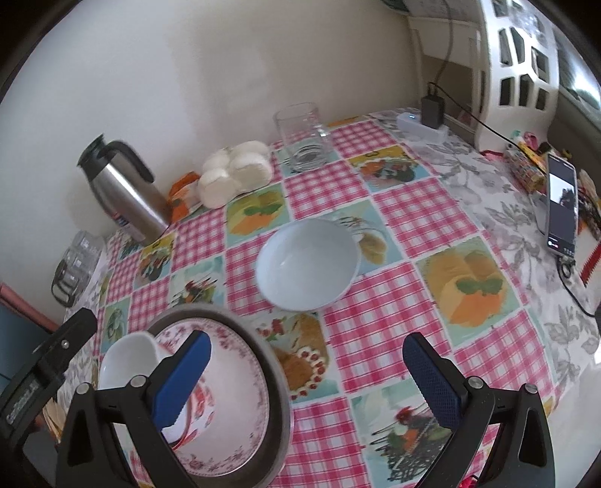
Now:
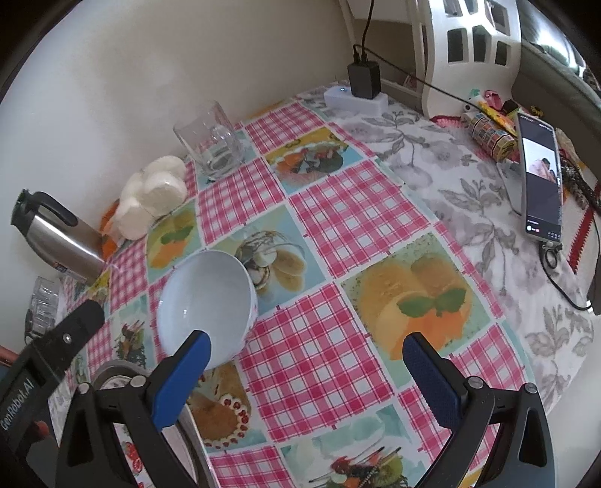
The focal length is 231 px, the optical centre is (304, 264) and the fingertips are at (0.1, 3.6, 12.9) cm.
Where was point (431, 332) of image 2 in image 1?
[479, 306]
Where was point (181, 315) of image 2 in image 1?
[278, 268]
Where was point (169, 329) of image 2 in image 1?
[267, 278]
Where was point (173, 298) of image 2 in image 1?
[272, 254]
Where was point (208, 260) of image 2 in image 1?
[314, 226]
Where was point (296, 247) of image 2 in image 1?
[380, 232]
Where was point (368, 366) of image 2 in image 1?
[433, 326]
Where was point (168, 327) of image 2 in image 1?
[266, 276]
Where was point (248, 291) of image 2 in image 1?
[356, 254]
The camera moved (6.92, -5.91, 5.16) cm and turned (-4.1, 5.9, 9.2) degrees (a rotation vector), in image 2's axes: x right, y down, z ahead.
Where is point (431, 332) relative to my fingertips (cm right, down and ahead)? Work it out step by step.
Match in image 1: (479, 306)
Lens distortion: too large to triangulate
Estimated depth: about 18.0 cm
Right of the camera: about 11.5 cm
Down from the camera: about 6.1 cm
From the fingertips = (right, down, depth) - fingertips = (11.5, 6.1, 18.0) - (0.1, 3.6, 12.9) = (11.4, 2.5, 5.1) cm
Between the fingers? no
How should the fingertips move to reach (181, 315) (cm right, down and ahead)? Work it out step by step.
Match in image 1: (278, 268)
Lens distortion: too large to triangulate
Estimated depth: about 21.4 cm
Right of the camera: about -12.9 cm
Down from the camera: about 5.4 cm
From the fingertips = (right, down, depth) - fingertips = (-12.9, 5.4, 21.4) - (0.1, 3.6, 12.9) = (-13.0, 1.8, 8.5) cm
Between the fingers? no
